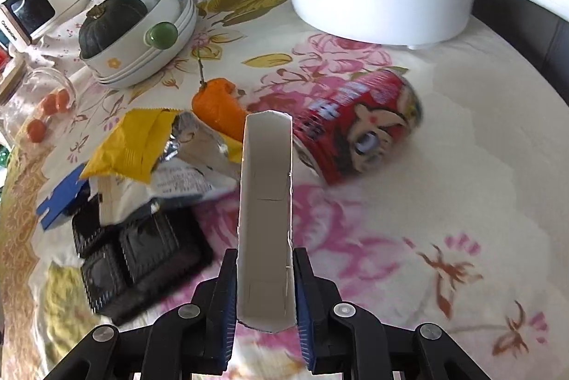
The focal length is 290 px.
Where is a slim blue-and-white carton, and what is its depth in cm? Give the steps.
Location: (267, 211)
Edges: (238, 221), (292, 221)
Size in the image = 292 - 238 = 54 px
Actual size ≈ 2.0 cm
Distance = focal length * actual size / size in the image = 290 * 2.0 / 54 = 10.7 cm
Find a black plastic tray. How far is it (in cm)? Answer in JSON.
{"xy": [135, 258], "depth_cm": 17.8}
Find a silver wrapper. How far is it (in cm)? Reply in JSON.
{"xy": [194, 156], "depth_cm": 20.9}
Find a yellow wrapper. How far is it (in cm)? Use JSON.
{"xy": [135, 146], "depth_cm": 17.8}
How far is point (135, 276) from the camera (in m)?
0.173
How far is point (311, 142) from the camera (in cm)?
16.1
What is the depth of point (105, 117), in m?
0.324
